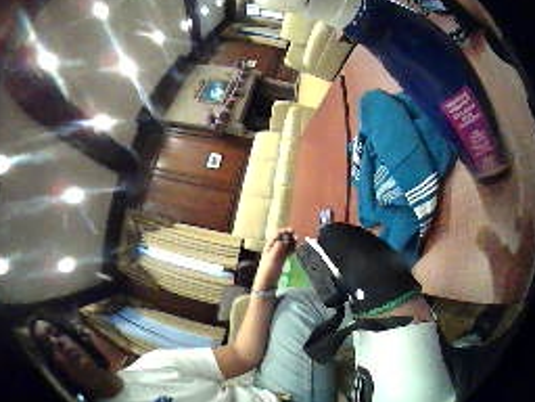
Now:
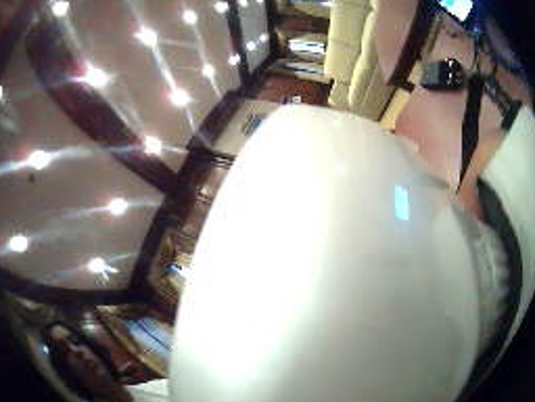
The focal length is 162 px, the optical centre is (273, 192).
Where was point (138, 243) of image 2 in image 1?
[101, 231]
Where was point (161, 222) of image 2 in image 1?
[120, 204]
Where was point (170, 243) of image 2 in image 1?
[133, 225]
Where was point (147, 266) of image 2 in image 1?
[114, 254]
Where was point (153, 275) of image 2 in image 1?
[122, 261]
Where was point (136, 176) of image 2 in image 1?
[88, 159]
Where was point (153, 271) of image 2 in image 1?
[122, 257]
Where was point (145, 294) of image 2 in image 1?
[119, 283]
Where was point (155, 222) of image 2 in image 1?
[114, 205]
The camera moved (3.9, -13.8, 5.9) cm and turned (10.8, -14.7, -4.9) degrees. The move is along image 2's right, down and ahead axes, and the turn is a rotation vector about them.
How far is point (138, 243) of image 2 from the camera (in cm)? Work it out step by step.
In image 1: (101, 231)
Lens distortion: too large to triangulate
Depth ~ 352.3 cm
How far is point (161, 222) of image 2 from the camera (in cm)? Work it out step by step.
In image 1: (120, 204)
Lens distortion: too large to triangulate
Depth ~ 408.3 cm
